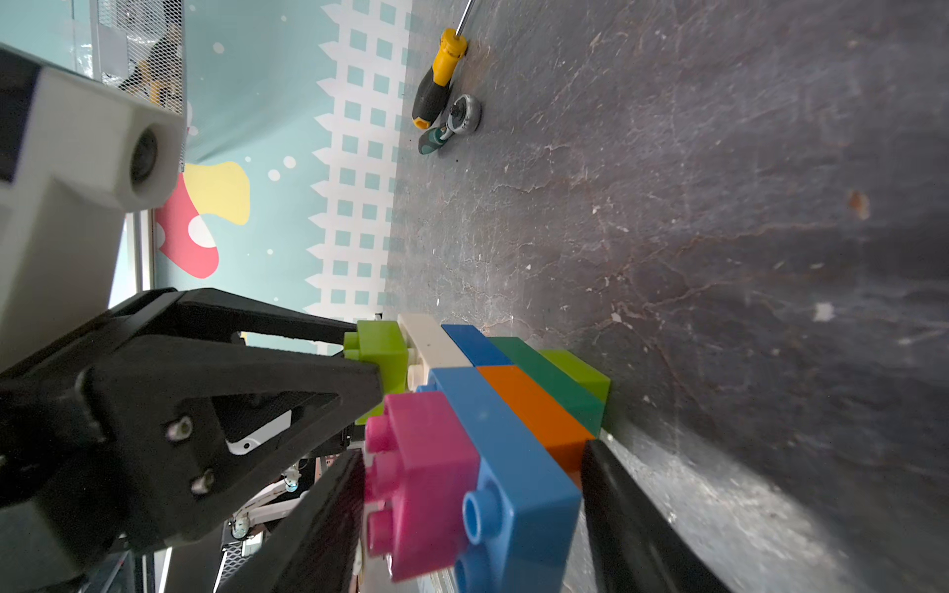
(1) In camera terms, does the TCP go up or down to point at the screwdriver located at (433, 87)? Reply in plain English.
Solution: For the fingers to point right at the screwdriver located at (433, 87), the wrist-cam view says move up.
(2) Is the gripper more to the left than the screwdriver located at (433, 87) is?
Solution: Nope.
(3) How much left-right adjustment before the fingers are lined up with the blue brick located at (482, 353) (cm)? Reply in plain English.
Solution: For the fingers to line up with the blue brick located at (482, 353), the hand should shift 0.6 cm to the right.
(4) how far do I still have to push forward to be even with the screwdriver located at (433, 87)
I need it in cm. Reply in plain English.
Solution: The approach-axis offset between the TCP and the screwdriver located at (433, 87) is 34.4 cm.
